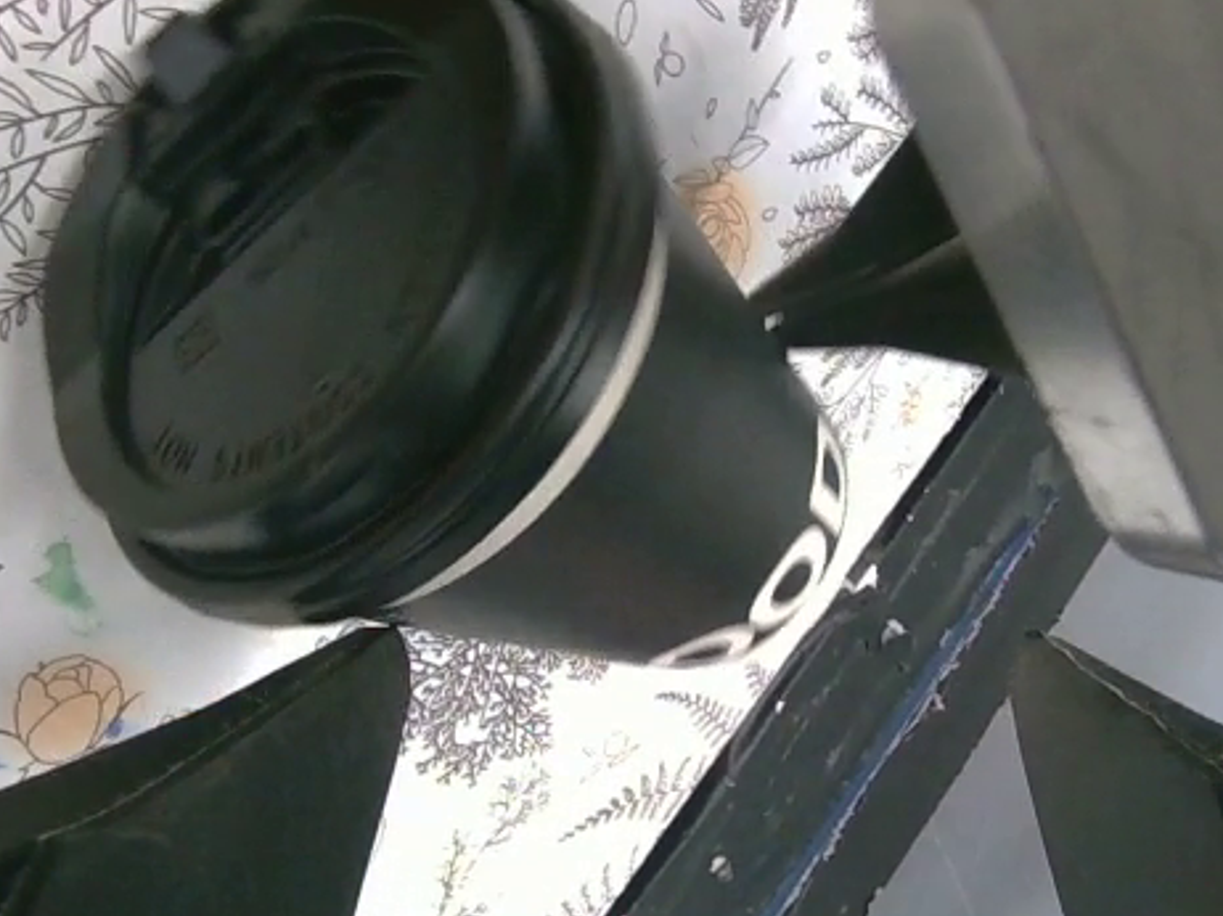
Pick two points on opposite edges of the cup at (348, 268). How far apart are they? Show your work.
Real size: about 9.8 cm
Edge pixels: (205, 10), (561, 649)
Size in the image = sqrt((561 - 205)^2 + (649 - 10)^2) = 731 px
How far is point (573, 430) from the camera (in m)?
0.112
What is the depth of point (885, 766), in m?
0.360
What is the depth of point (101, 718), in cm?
17.6
